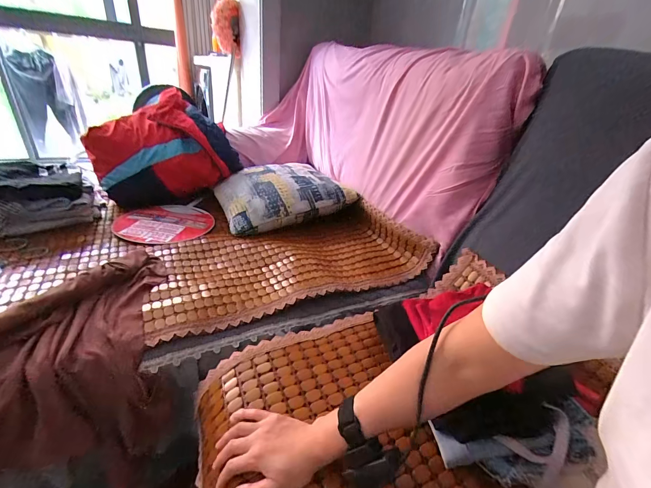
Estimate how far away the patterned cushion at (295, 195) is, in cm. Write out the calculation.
Edge pixels: (229, 227), (356, 192)
Physical span ~ 45.0 cm
Span in the image = sqrt((356 - 229)**2 + (227 - 192)**2) = 132 px
Focal length ~ 310 px
Distance = focal length * physical span / span in the image = 310 * 45.0 / 132 = 105.7 cm
